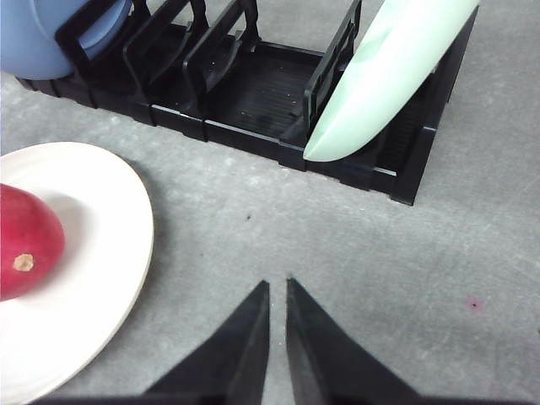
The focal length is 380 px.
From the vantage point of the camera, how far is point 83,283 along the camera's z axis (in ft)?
0.889

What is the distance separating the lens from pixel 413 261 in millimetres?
251

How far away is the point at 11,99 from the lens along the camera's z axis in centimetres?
38.8

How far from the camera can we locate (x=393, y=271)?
250mm

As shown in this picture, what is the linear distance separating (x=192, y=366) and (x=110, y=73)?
0.352m

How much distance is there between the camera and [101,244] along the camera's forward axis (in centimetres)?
28.7

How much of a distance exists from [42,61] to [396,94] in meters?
0.300

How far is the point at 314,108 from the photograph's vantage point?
268mm

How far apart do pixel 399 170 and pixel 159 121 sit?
0.208m

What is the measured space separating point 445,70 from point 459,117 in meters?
0.088

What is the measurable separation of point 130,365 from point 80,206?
5.41 inches

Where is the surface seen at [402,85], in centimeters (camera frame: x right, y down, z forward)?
(5.3, -4.9, 16.3)

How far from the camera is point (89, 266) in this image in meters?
0.279

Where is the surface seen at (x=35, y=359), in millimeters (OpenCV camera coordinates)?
(-155, 101, 244)

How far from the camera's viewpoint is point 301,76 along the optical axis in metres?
0.348

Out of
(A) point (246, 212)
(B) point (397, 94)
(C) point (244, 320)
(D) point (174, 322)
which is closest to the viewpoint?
(C) point (244, 320)

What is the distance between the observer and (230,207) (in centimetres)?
29.0

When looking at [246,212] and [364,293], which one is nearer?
[364,293]

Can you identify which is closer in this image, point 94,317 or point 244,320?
point 244,320

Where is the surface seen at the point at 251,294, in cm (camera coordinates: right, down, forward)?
(-0.8, 2.8, 11.4)

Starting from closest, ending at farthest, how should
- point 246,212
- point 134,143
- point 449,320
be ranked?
1. point 449,320
2. point 246,212
3. point 134,143

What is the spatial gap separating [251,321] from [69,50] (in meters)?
0.322

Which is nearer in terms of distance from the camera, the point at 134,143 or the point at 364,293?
the point at 364,293
